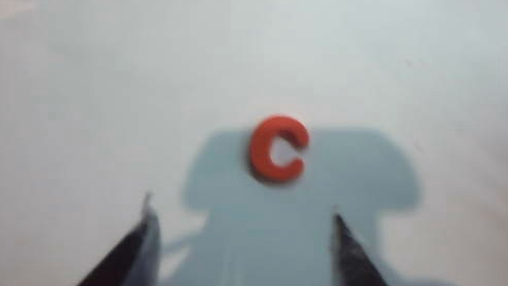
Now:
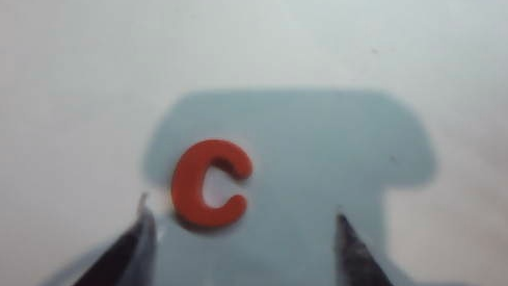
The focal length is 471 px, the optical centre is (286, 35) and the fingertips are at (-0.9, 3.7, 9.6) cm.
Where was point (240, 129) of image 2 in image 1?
[303, 109]
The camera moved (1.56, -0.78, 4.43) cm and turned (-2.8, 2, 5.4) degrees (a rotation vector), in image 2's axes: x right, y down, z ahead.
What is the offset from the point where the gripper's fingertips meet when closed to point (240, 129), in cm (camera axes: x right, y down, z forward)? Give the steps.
Same point in image 1: (303, 109)
Lens distortion: small
Without the rotation = (303, 109) rotated by (2.8, -2, -5.4) degrees = (292, 84)
Parallax in x = 292 − 240 = 52 px
Pixels from centre = 292 − 286 = 6 px
Depth = (focal length × move right − pixels from centre × move ahead) / parallax = (471 × 1.56 − 6 × 4.43) / 52 = (734.76 − 26.58) / 52 = 708.18 / 52 = 13.6 cm
Right of the camera = (x − centre x) × depth / focal length = (240 − 286) × 13.6 / 471 = -1.3 cm
Down from the camera = (y − centre y) × depth / focal length = (129 − 35) × 13.6 / 471 = 2.7 cm
From the fingertips = (right, down, depth) − fingertips = (-1.3, 2.7, 13.6) − (-0.9, 3.7, 9.6) = (-0.4, -1.0, 4.0) cm
Is that point where the fingertips would close? no
